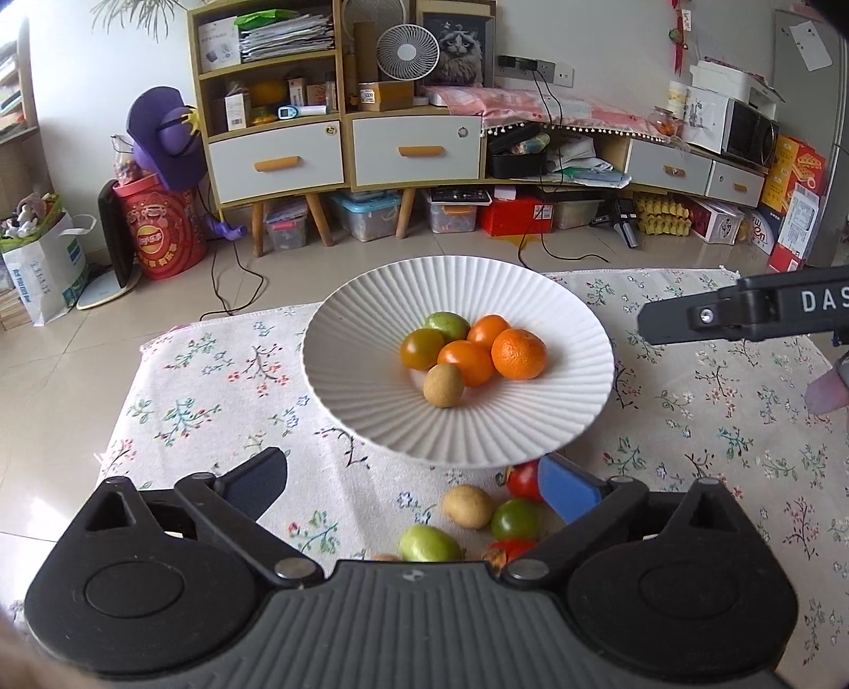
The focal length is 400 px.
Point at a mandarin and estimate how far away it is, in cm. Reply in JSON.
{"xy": [518, 354], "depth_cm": 23.7}
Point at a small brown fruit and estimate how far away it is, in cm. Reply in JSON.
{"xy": [444, 386], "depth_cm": 23.6}
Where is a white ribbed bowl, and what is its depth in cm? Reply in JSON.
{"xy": [562, 423], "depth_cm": 20.4}
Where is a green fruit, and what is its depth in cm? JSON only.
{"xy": [429, 544], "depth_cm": 17.2}
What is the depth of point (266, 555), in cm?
6.2
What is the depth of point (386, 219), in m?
1.12
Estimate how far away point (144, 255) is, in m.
0.99
